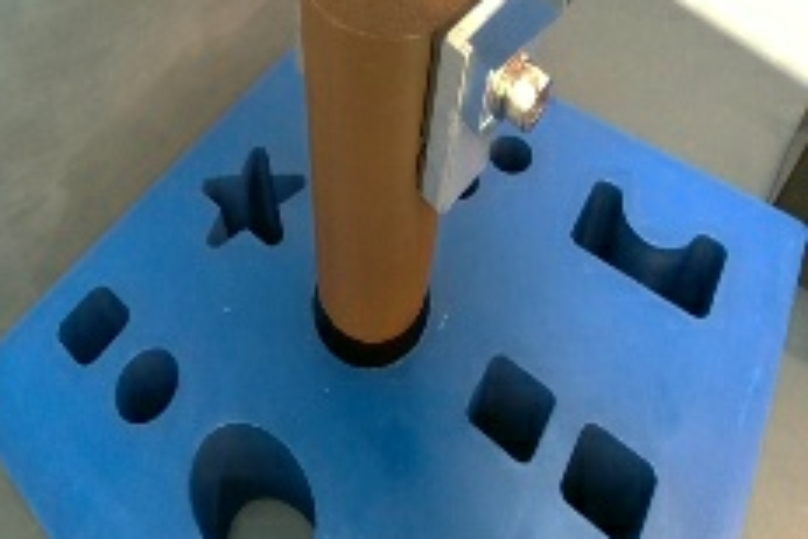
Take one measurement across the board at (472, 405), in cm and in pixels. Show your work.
True size ≈ 25.7 cm
Opposite edges: (20, 323), (756, 457)
Size in the image = √((756 − 20)² + (457 − 323)²) = 748 px
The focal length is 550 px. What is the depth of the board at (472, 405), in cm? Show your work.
Distance = focal length × true size / size in the image = 550 × 25.7 / 748 = 18.9 cm
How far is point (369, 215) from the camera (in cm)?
14.6
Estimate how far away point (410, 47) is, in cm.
11.2
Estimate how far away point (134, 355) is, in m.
0.20
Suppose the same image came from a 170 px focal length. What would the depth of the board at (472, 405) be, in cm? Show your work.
Distance = focal length × true size / size in the image = 170 × 25.7 / 748 = 5.8 cm
